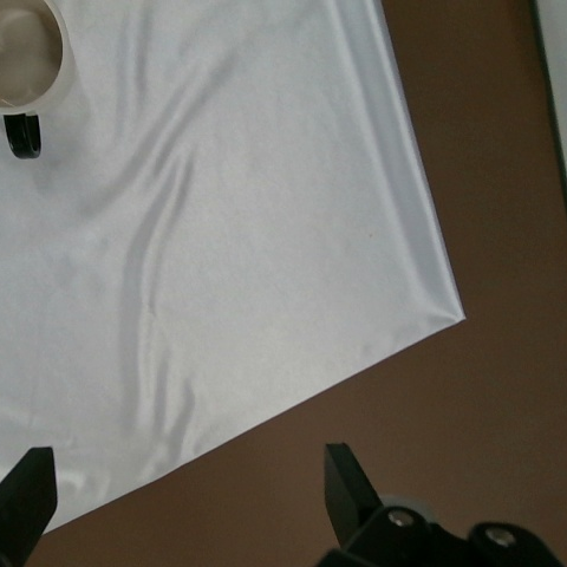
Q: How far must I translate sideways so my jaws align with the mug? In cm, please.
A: 17.5 centimeters left
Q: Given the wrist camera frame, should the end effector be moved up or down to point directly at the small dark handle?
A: Up
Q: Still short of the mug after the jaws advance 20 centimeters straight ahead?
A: Yes
